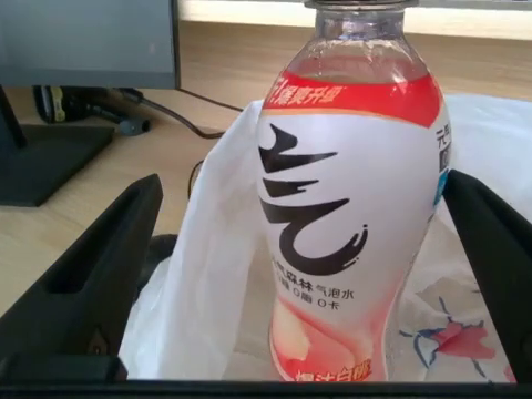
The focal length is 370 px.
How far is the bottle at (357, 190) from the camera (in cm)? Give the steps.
Real span ≈ 6.0 cm
Edges: (257, 190), (442, 190)
Span in the image = 442 − 257 = 185 px
Distance from the camera = focal length × real span / span in the image = 370 × 6.0 / 185 = 12.0 cm
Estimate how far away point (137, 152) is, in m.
0.478
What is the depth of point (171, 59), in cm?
35.4
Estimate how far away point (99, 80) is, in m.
0.367
